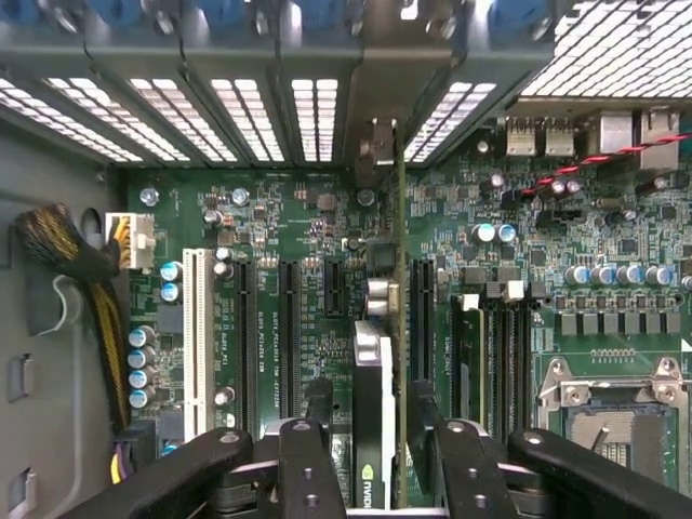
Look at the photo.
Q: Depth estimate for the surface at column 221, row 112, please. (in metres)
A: 0.128 metres.
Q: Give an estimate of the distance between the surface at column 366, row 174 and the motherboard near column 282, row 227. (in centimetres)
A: 5.0 centimetres.
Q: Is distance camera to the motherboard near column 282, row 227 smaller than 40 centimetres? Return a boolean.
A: True
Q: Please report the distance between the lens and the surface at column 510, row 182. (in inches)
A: 8.0 inches.
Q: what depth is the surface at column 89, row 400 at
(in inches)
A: 7.0 inches.
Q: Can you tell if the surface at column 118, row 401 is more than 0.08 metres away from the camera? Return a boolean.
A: True
